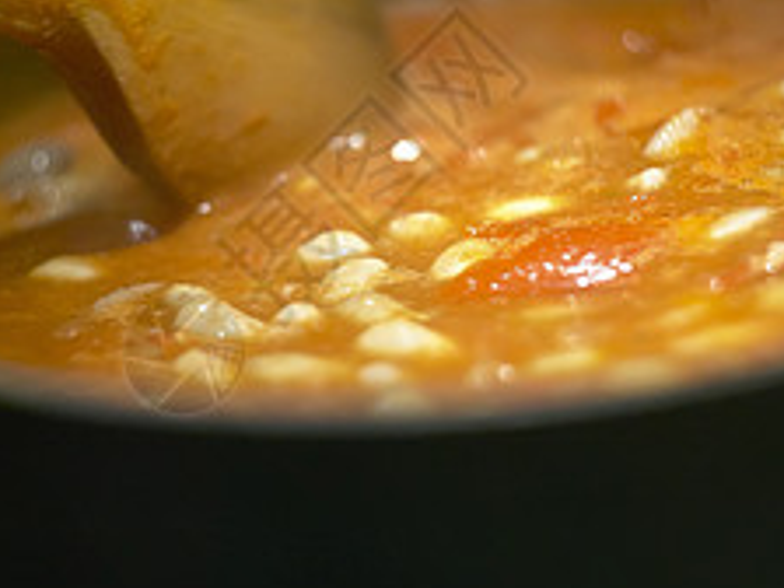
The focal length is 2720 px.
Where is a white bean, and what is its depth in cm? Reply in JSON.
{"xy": [404, 341], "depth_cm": 35.8}
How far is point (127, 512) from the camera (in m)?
0.298
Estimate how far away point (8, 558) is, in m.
0.309
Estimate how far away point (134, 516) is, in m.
0.298
